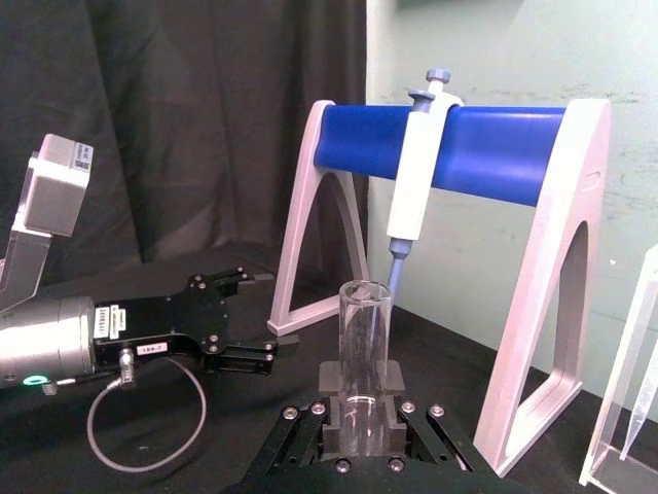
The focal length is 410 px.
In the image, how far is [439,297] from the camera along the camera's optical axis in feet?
2.906

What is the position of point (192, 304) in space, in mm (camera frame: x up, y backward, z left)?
(-46, -332, 112)

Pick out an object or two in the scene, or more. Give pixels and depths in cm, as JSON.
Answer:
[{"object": "tube", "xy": [362, 345], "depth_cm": 14.0}]

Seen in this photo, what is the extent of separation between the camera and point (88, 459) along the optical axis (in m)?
0.329

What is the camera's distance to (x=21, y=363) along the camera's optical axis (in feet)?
0.867

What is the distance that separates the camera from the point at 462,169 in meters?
0.324

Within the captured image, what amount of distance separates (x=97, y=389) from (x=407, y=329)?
35.8 centimetres

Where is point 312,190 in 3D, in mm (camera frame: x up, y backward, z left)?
(66, -476, 19)

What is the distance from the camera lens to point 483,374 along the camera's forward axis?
0.444m

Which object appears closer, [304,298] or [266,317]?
[266,317]

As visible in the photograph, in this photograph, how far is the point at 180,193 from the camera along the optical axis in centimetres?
73.3

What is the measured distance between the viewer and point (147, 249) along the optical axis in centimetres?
72.5

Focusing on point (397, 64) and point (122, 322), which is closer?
point (122, 322)

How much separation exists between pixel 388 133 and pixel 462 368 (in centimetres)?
26.9

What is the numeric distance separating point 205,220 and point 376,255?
410 mm

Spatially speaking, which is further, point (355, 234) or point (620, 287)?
point (620, 287)

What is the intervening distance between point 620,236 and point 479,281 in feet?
0.845

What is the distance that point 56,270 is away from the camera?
642 mm
